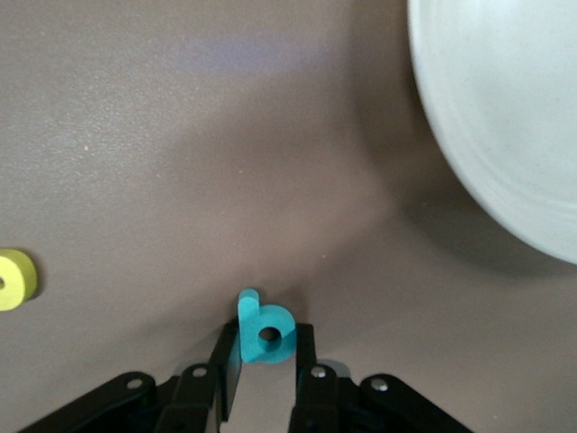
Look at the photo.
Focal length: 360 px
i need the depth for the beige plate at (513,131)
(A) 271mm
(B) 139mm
B
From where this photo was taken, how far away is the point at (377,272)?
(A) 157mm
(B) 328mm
A
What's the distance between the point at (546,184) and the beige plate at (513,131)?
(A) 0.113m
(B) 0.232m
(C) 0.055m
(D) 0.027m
D
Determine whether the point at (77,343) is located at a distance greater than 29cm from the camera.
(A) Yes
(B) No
B
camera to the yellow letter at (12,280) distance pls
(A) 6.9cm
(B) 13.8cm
B
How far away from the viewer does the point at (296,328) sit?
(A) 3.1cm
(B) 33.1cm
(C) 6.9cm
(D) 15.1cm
D
